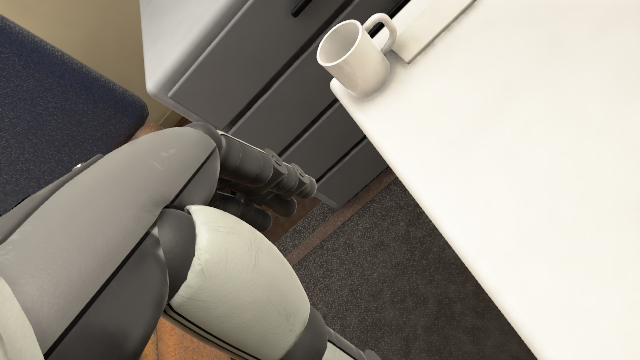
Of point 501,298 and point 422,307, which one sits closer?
point 501,298

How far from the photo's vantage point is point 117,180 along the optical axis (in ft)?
0.24

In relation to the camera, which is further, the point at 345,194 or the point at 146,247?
the point at 345,194

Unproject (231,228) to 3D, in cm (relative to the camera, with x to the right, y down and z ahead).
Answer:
(-1.8, 1.0, 7.9)

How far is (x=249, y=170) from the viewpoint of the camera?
0.441ft

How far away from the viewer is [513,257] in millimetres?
363

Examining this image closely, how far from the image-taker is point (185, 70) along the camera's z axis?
970mm

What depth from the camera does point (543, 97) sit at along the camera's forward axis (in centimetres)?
40.9

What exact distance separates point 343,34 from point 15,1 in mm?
2484

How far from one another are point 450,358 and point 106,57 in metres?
2.60

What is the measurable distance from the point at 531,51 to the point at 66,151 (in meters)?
2.01

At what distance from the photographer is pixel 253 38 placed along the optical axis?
950mm

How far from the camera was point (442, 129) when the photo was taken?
471 mm

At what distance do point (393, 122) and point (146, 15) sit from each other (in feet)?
3.69

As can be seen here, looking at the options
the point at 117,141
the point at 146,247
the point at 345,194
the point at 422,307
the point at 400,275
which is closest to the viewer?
the point at 146,247

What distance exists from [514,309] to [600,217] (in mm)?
108

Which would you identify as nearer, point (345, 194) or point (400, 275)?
point (400, 275)

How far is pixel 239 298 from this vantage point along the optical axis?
0.08 meters

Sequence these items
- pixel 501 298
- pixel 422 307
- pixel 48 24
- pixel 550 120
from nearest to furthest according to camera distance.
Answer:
pixel 501 298 < pixel 550 120 < pixel 422 307 < pixel 48 24

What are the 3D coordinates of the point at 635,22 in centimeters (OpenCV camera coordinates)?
(31.2, -15.6, 38.2)

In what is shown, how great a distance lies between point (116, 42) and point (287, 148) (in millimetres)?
1878

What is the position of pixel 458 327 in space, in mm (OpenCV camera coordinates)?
(389, 414, 1085)

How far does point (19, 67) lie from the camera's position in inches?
60.95
